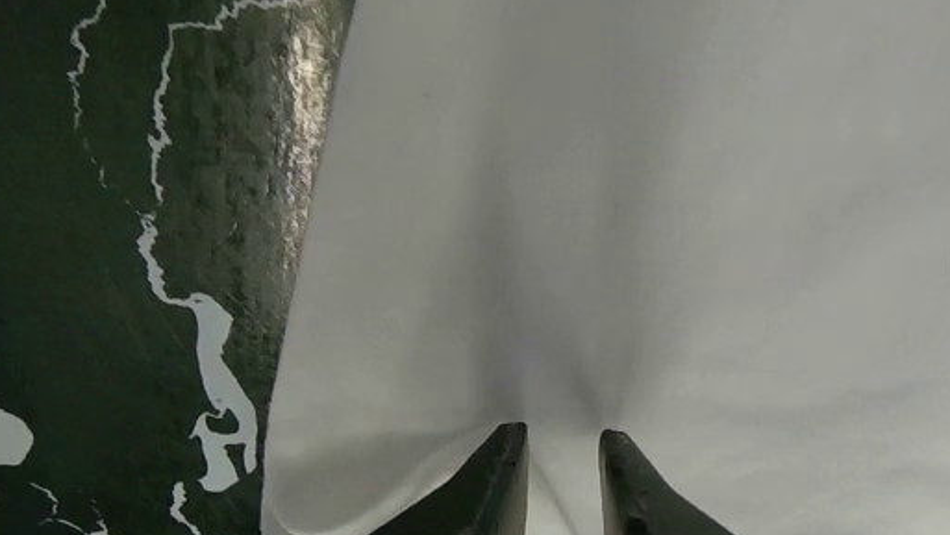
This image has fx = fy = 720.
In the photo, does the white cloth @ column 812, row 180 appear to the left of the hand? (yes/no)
no
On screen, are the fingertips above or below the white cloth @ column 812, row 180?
below
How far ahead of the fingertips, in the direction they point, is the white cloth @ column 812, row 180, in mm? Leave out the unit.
26
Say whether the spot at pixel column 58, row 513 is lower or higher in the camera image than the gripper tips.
lower
